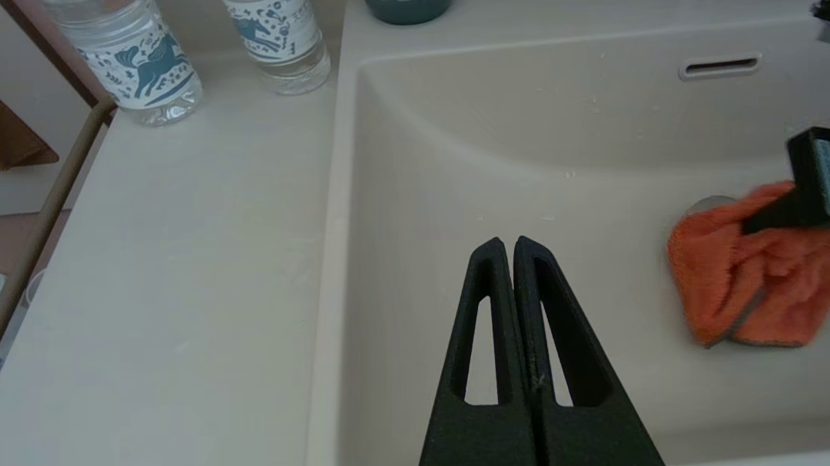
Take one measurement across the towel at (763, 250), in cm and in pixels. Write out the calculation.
Actual span: about 11.2 cm
Opposite edges: (747, 197), (794, 346)
Span in pixels = sqrt((794 - 747)^2 + (346 - 197)^2) = 156 px
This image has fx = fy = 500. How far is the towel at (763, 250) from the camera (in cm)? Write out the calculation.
Distance from the camera = focal length * actual span / span in pixels = 500 * 11.2 / 156 = 35.9 cm
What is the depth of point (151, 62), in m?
0.40
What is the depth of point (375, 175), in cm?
33.7
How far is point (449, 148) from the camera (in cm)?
43.1
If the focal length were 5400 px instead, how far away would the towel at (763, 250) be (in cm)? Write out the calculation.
Distance from the camera = focal length * actual span / span in pixels = 5400 * 11.2 / 156 = 387.7 cm
